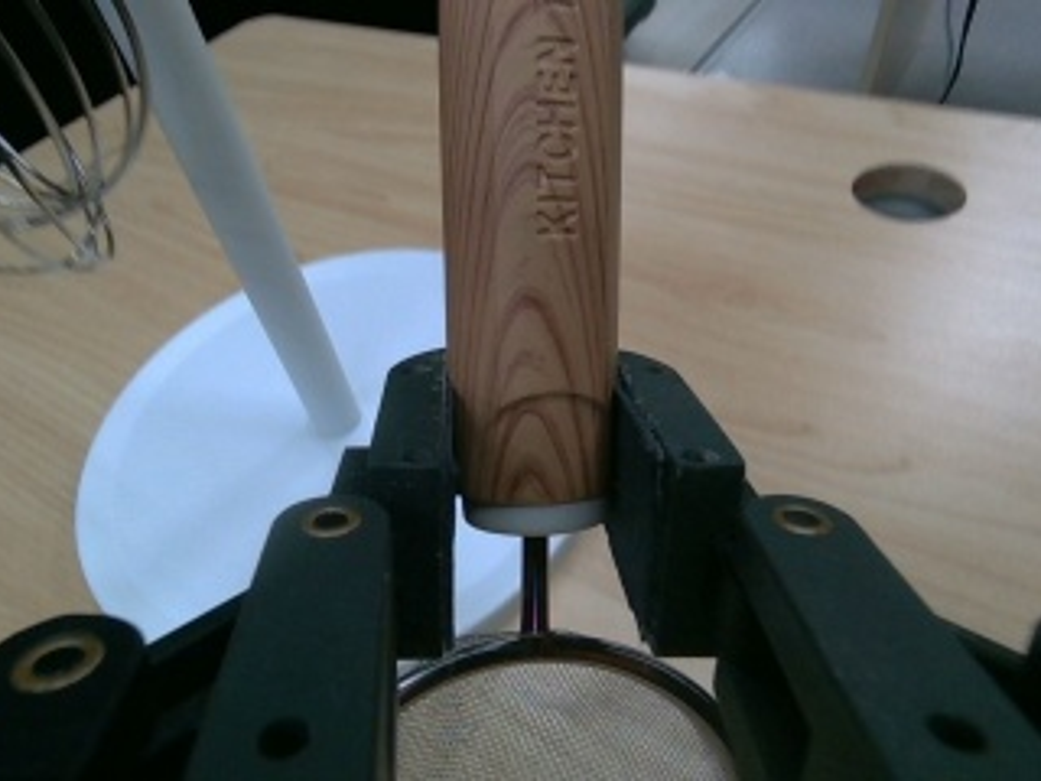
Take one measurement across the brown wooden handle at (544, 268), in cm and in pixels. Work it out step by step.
Physical size ≈ 2.2 cm
Opposite edges: (447, 268), (616, 268)
Apparent size = 616 − 447 = 169 px
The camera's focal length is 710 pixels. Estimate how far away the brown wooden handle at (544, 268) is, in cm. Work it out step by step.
Distance from the camera = focal length × physical size / apparent size = 710 × 2.2 / 169 = 9.2 cm
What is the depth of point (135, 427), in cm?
29.3
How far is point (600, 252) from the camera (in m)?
0.092
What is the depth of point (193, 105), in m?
0.174
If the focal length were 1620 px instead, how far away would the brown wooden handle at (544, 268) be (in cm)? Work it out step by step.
Distance from the camera = focal length × physical size / apparent size = 1620 × 2.2 / 169 = 21.1 cm
